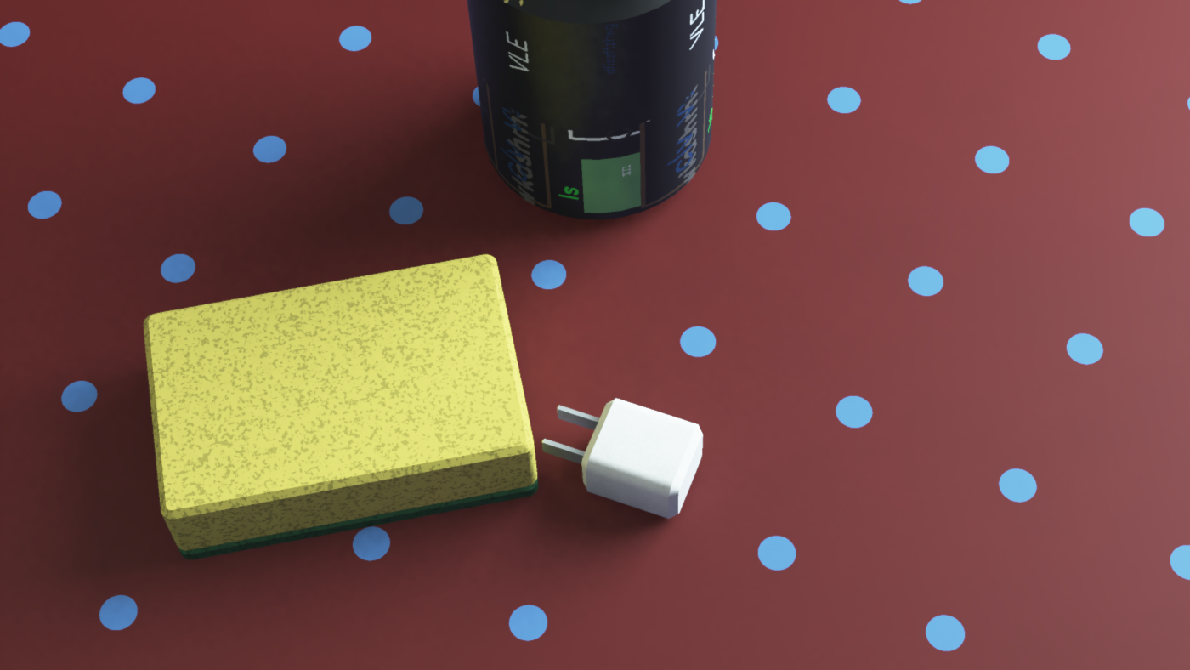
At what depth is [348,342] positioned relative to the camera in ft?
2.058

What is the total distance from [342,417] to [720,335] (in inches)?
5.13

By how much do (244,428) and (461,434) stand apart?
6.6cm

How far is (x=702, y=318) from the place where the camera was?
2.184 feet

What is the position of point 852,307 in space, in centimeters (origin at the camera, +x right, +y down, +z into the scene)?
(8.5, -0.9, 66.6)

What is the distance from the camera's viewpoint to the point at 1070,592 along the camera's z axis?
0.612m

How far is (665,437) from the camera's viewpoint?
0.619 meters

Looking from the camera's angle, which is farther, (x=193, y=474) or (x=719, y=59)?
(x=719, y=59)

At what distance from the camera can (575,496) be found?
633mm

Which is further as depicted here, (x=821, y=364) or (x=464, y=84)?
(x=464, y=84)

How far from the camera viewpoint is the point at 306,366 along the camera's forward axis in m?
0.623

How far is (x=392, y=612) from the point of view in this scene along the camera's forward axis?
0.614 m

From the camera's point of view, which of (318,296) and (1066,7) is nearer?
(318,296)

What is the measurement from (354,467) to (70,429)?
0.354 ft

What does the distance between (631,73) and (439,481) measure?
0.451ft

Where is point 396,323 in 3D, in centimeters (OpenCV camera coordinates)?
(-6.2, -0.4, 63.0)

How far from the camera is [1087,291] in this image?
2.189ft
